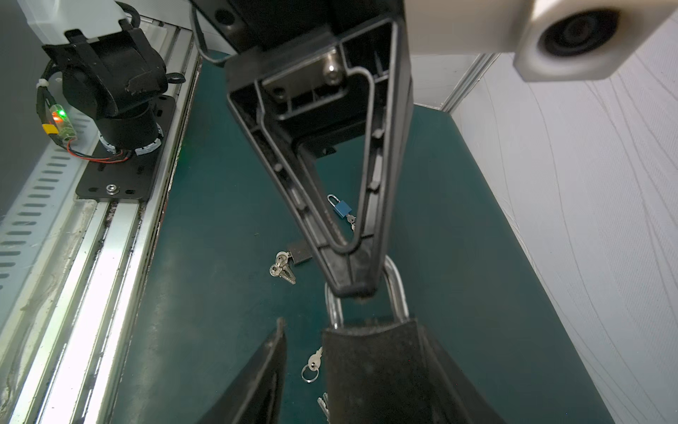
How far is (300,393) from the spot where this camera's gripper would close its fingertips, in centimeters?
24.5

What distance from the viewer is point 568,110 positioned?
521 millimetres

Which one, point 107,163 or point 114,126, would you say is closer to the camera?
point 114,126

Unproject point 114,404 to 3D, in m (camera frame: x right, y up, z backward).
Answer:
(-0.220, -0.173, -0.221)

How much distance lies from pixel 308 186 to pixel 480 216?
23.33 inches

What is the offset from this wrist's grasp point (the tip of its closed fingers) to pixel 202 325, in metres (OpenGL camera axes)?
(-0.171, -0.080, -0.179)

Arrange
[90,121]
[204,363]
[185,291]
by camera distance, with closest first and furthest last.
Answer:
[204,363] → [185,291] → [90,121]

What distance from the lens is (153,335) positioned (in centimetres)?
25.4

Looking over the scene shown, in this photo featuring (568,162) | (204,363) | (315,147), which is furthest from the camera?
(568,162)

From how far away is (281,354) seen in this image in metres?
0.092

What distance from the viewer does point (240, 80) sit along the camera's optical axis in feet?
0.271

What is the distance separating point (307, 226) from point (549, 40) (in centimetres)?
10.2

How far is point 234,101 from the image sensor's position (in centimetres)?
8.5

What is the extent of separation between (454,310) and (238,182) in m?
0.415

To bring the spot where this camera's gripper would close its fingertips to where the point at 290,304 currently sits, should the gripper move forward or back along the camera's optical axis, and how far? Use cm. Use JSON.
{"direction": "forward", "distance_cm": 22.6}

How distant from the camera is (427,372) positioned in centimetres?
7.0

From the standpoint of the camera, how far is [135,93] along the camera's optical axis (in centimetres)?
26.7

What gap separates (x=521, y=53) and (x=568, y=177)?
0.586 m

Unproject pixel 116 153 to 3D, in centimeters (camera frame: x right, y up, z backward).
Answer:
(-31.8, 6.5, -32.0)

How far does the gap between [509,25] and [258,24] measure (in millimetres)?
88

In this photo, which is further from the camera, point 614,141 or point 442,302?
point 614,141

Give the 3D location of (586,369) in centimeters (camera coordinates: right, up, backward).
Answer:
(45.1, -29.9, -45.8)

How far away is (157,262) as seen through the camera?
289 mm

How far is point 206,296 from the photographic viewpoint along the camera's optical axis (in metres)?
0.290

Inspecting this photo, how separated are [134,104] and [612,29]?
0.395 m

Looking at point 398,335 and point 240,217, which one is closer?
point 398,335

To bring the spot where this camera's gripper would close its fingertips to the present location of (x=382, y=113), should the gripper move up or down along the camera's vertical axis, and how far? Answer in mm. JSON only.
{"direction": "up", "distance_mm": 77}
